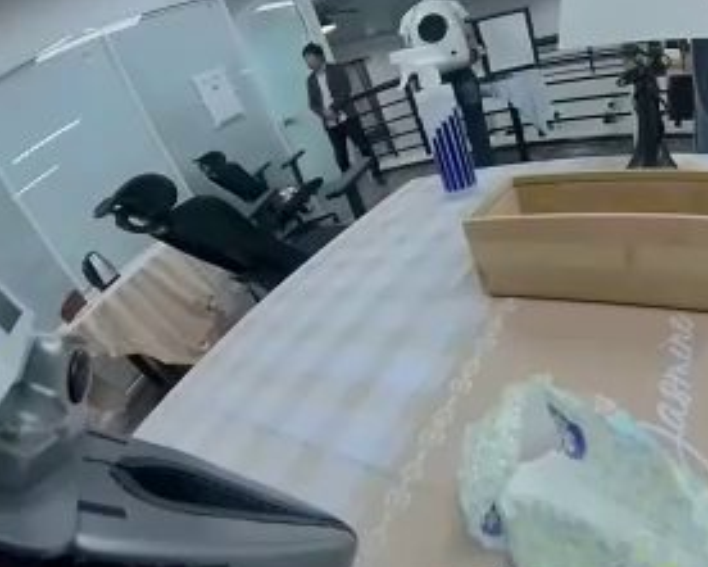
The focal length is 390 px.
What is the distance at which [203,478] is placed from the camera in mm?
144

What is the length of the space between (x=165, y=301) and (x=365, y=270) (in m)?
2.015

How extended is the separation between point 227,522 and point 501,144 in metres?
4.198

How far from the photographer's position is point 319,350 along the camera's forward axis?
434 mm

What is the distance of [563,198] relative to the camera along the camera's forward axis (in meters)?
0.373

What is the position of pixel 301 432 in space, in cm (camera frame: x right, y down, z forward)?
(-5.0, 12.4, 33.0)

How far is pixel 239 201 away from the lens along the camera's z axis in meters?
3.630

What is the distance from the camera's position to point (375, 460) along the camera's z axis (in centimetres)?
26.2

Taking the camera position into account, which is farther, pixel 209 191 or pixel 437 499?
pixel 209 191

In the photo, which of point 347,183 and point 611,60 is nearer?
point 347,183

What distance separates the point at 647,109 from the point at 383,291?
43.3cm

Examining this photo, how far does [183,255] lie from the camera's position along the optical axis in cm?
249.4

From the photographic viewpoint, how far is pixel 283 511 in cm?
14.0

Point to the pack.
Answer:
(614, 509)

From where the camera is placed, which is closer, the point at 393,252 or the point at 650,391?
the point at 650,391

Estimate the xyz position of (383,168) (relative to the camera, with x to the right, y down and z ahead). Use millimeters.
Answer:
(301, -1350, 4747)

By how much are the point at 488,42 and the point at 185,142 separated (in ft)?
8.169

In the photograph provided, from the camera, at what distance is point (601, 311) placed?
0.281 m
